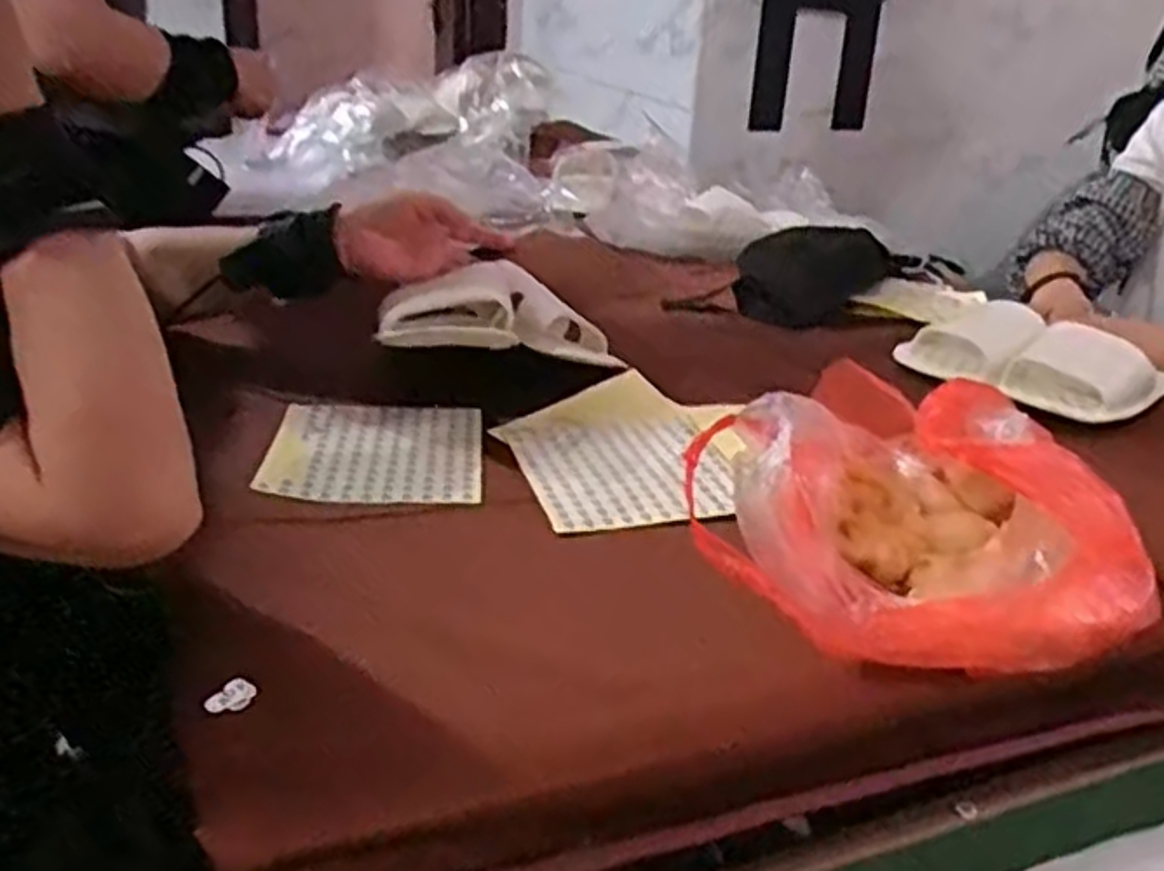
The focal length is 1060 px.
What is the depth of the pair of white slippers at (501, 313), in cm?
89.3
